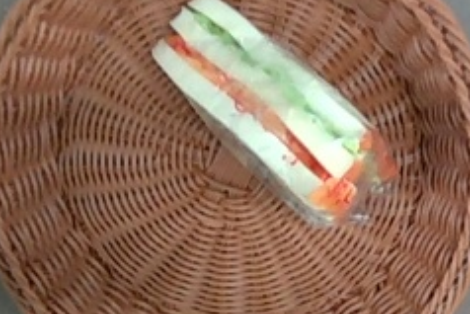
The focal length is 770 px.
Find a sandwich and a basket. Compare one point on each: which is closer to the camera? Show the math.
Sandwich: pixel (297, 127), depth: about 35.1 cm
Basket: pixel (156, 263), depth: about 47.6 cm
Compare the depths: 35.1 < 47.6
Answer: sandwich
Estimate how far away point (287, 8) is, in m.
0.439
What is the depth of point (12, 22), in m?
0.406
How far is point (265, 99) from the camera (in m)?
0.366
